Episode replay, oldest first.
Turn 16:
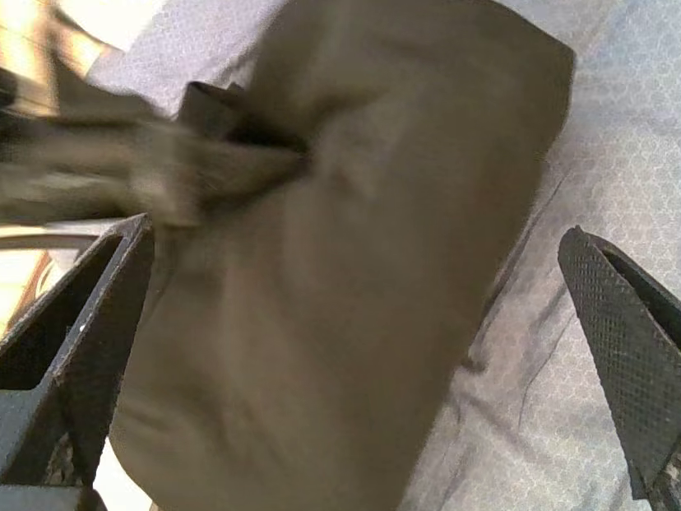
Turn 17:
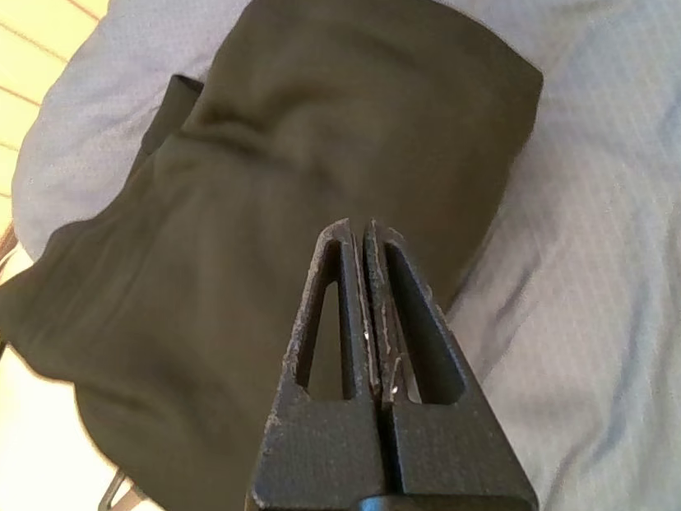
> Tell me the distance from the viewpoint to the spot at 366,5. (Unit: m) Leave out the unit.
0.282
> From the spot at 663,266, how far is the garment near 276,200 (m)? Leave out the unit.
0.211
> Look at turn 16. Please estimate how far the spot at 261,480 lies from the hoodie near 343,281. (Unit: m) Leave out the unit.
0.110
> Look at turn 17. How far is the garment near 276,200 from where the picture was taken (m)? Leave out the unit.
0.279
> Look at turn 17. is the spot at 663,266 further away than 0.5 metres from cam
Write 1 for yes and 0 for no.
0
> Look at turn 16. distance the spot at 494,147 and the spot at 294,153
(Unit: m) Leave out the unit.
0.105
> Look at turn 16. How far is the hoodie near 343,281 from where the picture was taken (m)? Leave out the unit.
0.261
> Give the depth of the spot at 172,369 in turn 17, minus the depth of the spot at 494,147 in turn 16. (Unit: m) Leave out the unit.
0.046
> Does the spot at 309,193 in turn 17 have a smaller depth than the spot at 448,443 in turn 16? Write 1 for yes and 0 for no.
1
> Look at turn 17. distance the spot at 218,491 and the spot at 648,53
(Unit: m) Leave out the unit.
0.342
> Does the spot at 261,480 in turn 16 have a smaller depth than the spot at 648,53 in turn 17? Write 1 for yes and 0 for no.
1
